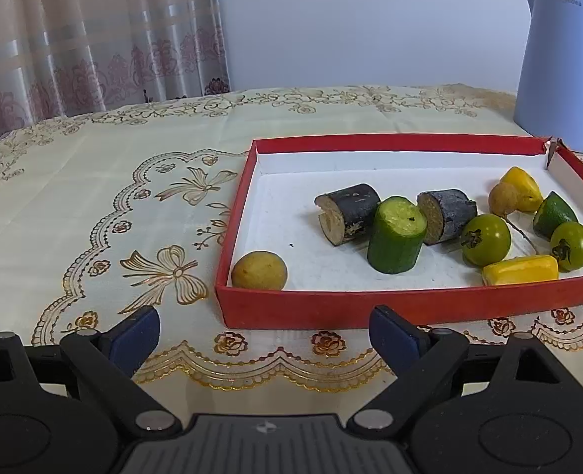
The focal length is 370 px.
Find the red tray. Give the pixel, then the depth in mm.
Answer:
[293,319], 196 mm

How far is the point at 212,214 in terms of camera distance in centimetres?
30.1

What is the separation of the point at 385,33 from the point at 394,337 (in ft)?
3.82

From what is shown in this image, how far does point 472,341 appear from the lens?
0.19 m

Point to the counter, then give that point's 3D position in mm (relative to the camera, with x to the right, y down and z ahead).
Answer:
(69, 209), at (-218, -25, 320)

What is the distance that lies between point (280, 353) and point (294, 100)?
0.42 meters

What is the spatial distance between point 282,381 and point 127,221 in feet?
0.66

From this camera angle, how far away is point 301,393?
17.4 centimetres

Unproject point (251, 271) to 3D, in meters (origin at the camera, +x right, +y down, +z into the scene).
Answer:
(-0.022, 0.019, 0.205)

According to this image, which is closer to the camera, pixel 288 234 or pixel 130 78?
pixel 288 234

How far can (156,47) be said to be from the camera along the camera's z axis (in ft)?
3.34

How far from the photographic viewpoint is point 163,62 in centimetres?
106.1

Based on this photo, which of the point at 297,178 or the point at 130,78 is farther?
the point at 130,78

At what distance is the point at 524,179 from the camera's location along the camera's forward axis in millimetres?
273

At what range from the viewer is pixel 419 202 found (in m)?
0.25

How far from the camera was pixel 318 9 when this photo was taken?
1043 mm

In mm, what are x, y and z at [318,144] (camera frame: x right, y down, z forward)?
(25, -85, 335)

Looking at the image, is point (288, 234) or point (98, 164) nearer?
point (288, 234)

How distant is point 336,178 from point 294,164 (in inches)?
1.62
